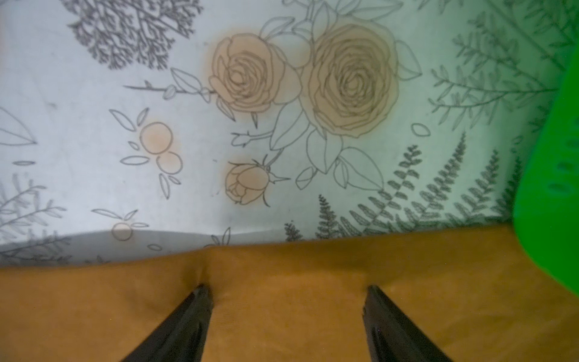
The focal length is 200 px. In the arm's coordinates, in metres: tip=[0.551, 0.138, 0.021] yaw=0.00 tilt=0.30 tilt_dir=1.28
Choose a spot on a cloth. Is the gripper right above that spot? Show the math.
Cloth: pixel (274, 306)
Spot straight below the gripper: (287, 297)
Error right in the image ≈ -0.006 m
Error up in the image ≈ -0.004 m
Image right, in the arm's axes = (cos(yaw), sin(yaw)) = (cos(0.00), sin(0.00)) = (1.000, 0.000)
Image up, in the arm's axes = (-sin(yaw), cos(yaw)) = (0.000, 1.000)
Move = error right * image right + error up * image up = -0.006 * (1.000, 0.000) + (-0.004) * (0.000, 1.000) = (-0.006, -0.004) m
New position = tip + move = (0.551, 0.138) + (-0.006, -0.004) = (0.545, 0.134) m
Distance to move = sqrt((-0.006)^2 + (-0.004)^2) = 0.007 m
Lined up (within 0.02 m)? 0.007 < 0.02, so yes
